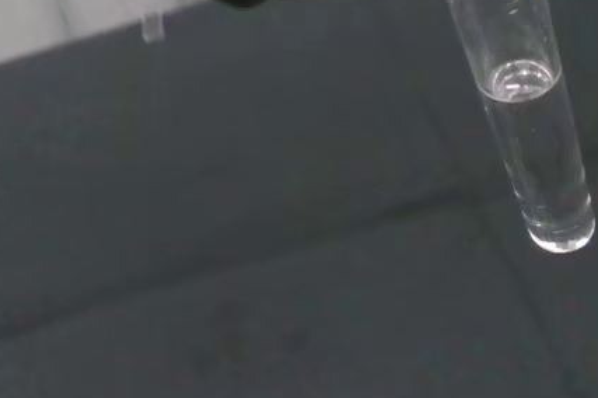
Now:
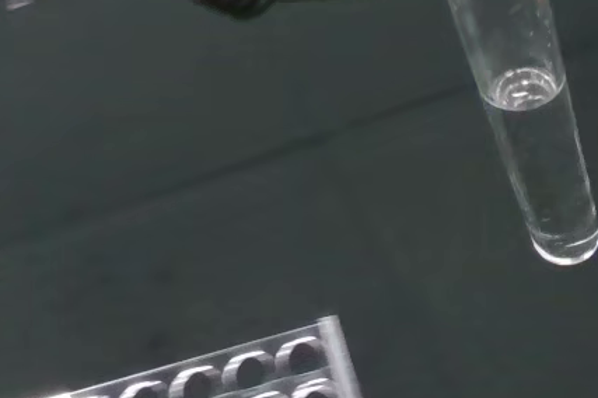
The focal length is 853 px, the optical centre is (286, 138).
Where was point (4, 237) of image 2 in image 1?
[130, 287]
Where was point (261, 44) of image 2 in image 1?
[409, 87]
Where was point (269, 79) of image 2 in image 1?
[419, 126]
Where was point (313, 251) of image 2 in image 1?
[476, 330]
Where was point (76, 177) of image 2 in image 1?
[207, 225]
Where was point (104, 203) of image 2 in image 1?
[236, 256]
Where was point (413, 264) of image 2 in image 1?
out of view
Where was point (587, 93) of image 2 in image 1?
out of view
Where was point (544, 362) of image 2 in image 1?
out of view
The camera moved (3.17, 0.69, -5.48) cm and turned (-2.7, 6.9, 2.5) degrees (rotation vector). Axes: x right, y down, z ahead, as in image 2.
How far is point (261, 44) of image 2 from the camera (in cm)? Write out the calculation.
In image 1: (409, 87)
Lens distortion: small
Corrected for the turn = (409, 87) rotated by (2.7, -6.9, -2.5) degrees = (303, 44)
Disparity in x = 303 - 261 = 42 px
Pixels from centre = 303 - 286 = 17 px
Depth = (focal length · move right - pixels from centre · move ahead) / disparity = (853 · 3.17 - 17 · (-5.48)) / 42 = (2704.01 - (-93.16)) / 42 = 2797.17 / 42 = 66.6 cm
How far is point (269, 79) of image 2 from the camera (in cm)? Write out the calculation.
In image 1: (419, 126)
Lens distortion: small
Corrected for the turn = (419, 126) rotated by (2.7, -6.9, -2.5) degrees = (314, 83)
Disparity in x = 314 - 269 = 45 px
Pixels from centre = 314 - 286 = 28 px
Depth = (focal length · move right - pixels from centre · move ahead) / disparity = (853 · 3.17 - 28 · (-5.48)) / 45 = (2704.01 - (-153.44)) / 45 = 2857.45 / 45 = 63.5 cm
